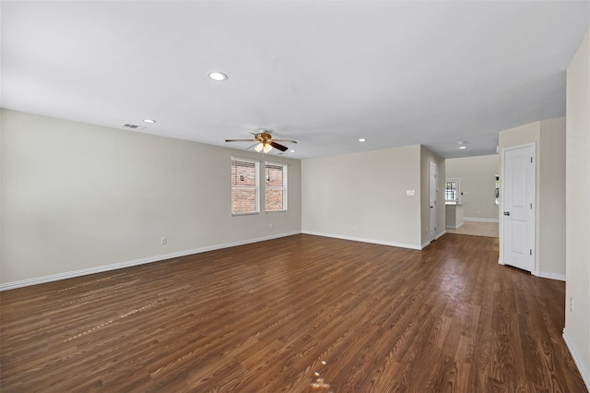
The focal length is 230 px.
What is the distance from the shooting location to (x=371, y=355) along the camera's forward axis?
6.16 feet

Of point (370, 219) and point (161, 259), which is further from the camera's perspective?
point (370, 219)

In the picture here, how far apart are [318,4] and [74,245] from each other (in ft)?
15.6

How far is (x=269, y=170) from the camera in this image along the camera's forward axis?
6.95 metres

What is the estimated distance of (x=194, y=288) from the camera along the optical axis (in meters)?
3.25

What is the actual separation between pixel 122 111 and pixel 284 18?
9.58 feet

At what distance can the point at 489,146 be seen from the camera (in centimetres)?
546

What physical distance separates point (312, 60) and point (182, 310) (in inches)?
115

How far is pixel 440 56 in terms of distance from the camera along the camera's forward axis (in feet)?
6.31

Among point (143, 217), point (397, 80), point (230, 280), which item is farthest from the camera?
point (143, 217)

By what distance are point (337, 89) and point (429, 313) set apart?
2.66 metres

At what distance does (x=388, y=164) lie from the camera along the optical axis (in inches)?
230

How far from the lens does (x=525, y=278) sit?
3.57m

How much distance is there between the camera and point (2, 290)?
3158 millimetres

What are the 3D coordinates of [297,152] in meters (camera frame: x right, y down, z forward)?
(0.07, -1.24, 6.50)

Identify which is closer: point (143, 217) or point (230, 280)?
point (230, 280)

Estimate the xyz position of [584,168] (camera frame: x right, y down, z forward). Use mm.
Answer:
(2133, -207, 1699)

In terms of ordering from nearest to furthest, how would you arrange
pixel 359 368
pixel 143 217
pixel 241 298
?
pixel 359 368, pixel 241 298, pixel 143 217

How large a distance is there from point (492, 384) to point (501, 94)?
2.90 m

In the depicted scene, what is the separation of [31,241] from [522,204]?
304 inches

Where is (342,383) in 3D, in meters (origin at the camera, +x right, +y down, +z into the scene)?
(0.33, 1.29, 1.60)

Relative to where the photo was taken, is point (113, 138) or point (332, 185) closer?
point (113, 138)

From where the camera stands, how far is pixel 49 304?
9.14ft
